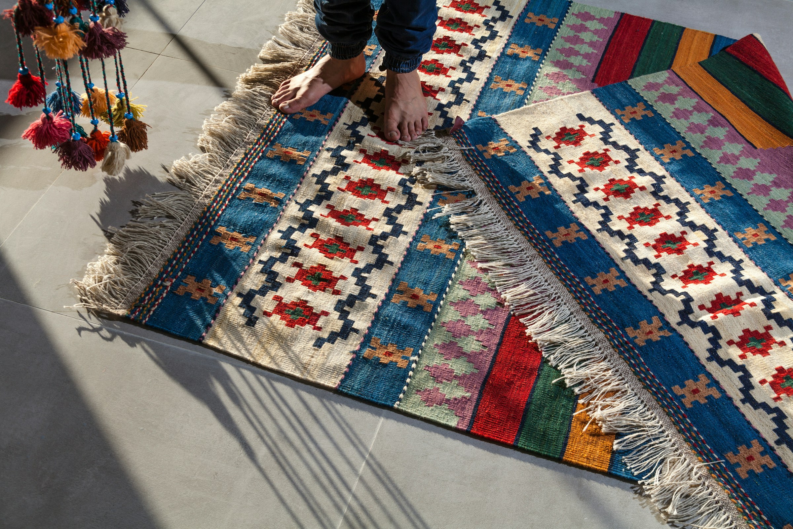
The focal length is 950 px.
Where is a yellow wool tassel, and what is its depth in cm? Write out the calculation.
Position in the image: (59, 40)
Edges: (33, 38), (85, 43)
Span in the image = √((85 - 33)² + (43 - 38)²) = 52 px
True span ≈ 8.4 cm
Distance from the camera = focal length · true span / span in the image = 950 · 8.4 / 52 = 153.5 cm
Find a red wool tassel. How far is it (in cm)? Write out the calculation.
Position in the image: (48, 130)
Edges: (25, 139), (70, 122)
Span in the image = √((70 - 25)² + (139 - 122)²) = 48 px
True span ≈ 8.6 cm
Distance from the camera = focal length · true span / span in the image = 950 · 8.6 / 48 = 170.2 cm
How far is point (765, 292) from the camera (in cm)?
176.7
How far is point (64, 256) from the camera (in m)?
1.766
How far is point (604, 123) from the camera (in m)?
2.023
